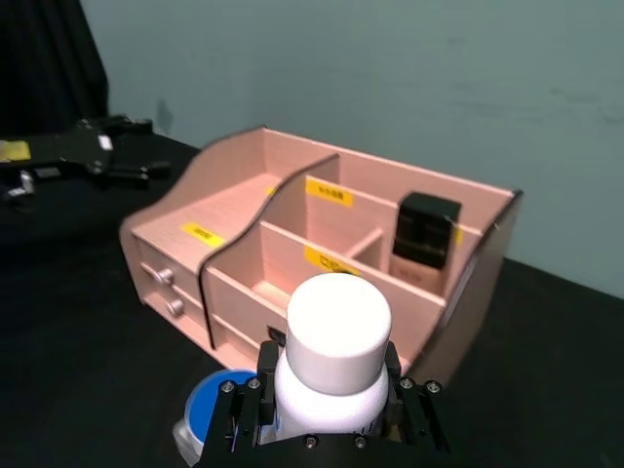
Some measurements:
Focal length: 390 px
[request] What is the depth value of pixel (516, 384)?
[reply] 11.8 inches
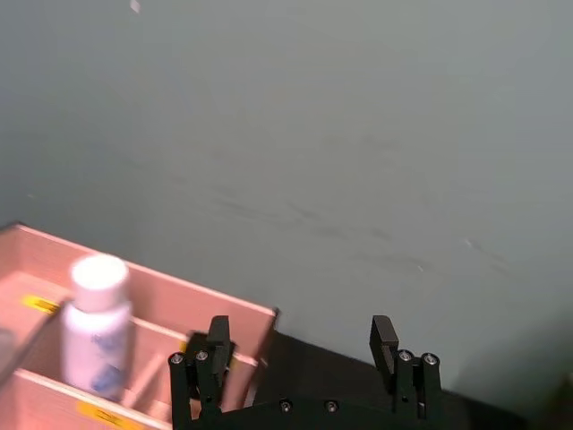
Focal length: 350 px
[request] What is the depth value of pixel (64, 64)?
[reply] 17.0 inches
